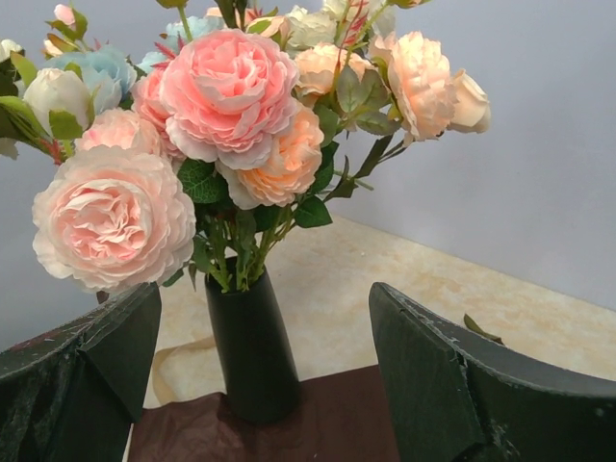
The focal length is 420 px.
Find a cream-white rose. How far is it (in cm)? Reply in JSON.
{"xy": [472, 108], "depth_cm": 28.5}
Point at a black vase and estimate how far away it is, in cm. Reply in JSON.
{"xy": [259, 372], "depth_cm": 49.4}
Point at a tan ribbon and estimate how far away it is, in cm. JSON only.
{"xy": [166, 395], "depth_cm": 59.4}
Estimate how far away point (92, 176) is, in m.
0.191
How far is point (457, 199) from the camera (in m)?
0.723
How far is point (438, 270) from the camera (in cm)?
74.5
